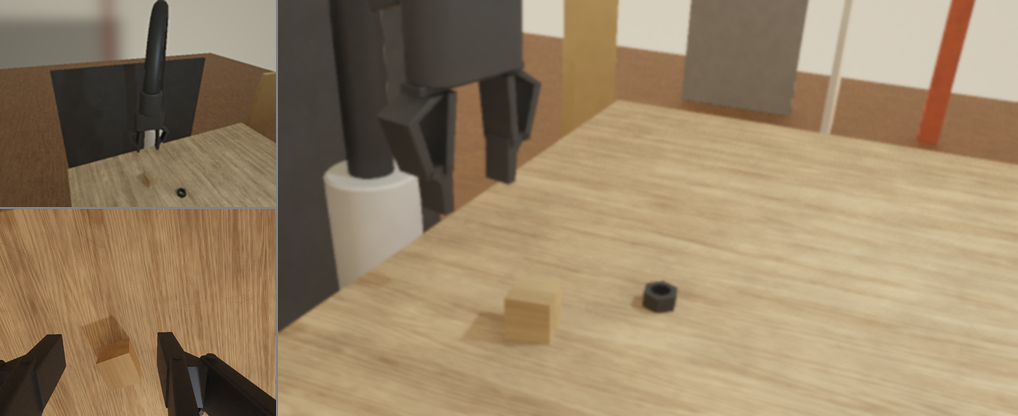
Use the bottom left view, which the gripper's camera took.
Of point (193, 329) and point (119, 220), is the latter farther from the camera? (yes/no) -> no
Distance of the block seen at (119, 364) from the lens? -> 204 millimetres
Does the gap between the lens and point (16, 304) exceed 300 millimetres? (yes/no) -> no
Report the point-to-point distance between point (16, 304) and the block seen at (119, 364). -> 119 millimetres
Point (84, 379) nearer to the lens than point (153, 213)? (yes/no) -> no
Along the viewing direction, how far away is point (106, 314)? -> 223 millimetres
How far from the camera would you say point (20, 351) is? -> 233 millimetres
